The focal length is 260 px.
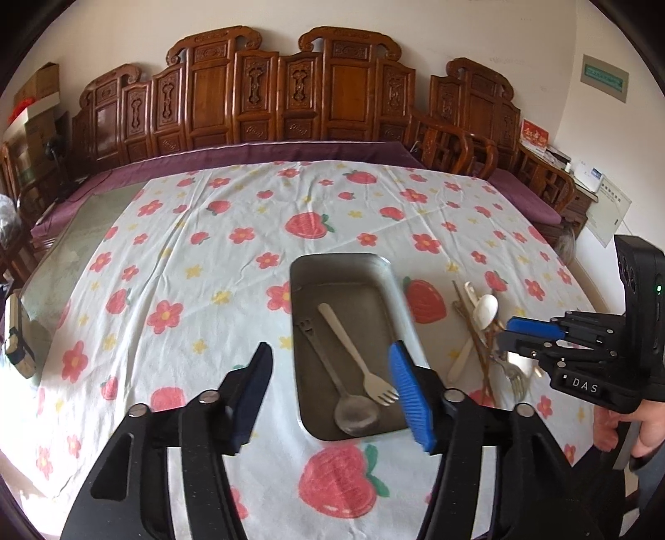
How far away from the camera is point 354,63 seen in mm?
915

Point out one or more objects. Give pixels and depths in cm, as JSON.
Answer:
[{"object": "metal tray", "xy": [345, 266], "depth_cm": 32.3}]

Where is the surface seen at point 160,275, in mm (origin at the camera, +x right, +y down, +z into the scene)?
(-265, -11, 332)

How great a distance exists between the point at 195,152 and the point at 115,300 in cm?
102.0

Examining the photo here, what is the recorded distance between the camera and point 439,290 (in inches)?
14.05

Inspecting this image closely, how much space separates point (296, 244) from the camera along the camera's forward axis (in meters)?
0.398

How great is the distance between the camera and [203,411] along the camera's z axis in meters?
0.069

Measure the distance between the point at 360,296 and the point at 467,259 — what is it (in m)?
0.226

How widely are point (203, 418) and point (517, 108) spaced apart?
1.966 metres

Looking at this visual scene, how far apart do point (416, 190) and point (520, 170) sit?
1279 millimetres

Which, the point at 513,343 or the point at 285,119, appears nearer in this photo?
the point at 513,343

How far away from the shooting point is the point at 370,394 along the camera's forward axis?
24.4 cm

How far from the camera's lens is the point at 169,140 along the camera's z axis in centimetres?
99.2

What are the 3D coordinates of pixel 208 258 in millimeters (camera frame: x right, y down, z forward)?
(-191, -37, 363)

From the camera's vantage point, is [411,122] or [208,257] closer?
[208,257]

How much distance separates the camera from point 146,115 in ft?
2.866

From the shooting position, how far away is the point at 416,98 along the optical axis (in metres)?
1.075

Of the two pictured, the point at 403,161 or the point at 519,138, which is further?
the point at 519,138
